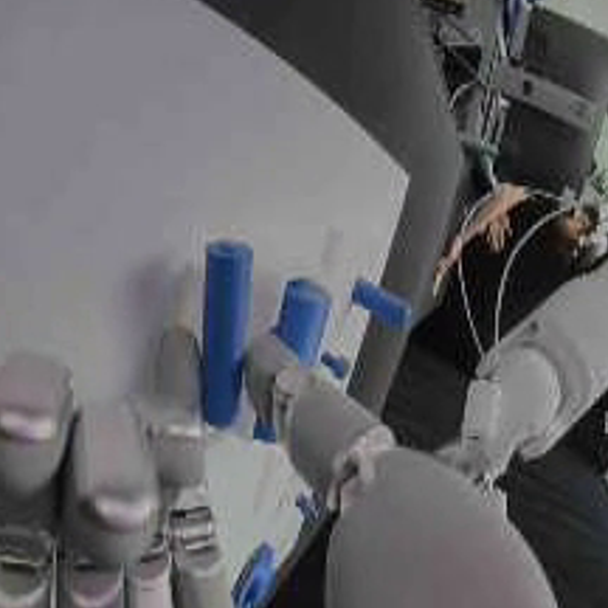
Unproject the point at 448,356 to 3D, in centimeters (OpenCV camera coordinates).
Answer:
(94.9, 23.3, 241.3)

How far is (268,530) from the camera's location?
316 millimetres

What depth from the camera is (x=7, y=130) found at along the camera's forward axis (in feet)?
0.220

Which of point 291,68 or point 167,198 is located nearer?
point 167,198

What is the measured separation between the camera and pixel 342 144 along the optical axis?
0.213m

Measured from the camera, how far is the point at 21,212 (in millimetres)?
75

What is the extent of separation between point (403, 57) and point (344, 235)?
11.8cm

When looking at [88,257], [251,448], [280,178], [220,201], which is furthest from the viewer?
[251,448]

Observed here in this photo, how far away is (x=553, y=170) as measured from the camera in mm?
1095

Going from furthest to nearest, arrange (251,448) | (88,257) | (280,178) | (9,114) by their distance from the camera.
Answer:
(251,448)
(280,178)
(88,257)
(9,114)

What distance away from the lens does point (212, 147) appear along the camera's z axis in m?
0.128

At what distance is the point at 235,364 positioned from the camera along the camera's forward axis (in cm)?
13.2

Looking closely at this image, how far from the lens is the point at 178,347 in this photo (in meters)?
0.129

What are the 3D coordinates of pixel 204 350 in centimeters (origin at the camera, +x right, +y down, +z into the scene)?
(-3.5, 1.3, 13.1)

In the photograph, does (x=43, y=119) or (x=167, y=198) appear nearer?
(x=43, y=119)

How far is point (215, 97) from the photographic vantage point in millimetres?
122

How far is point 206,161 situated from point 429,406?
210.0 cm

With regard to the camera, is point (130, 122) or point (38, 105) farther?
point (130, 122)

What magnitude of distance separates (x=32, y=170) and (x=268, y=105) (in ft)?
0.311

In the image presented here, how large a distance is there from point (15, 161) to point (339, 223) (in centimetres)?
18.9

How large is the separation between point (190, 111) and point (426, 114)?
298 mm

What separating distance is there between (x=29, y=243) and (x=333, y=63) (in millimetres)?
155

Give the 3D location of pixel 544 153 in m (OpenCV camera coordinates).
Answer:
(0.765, -0.428, 1.112)
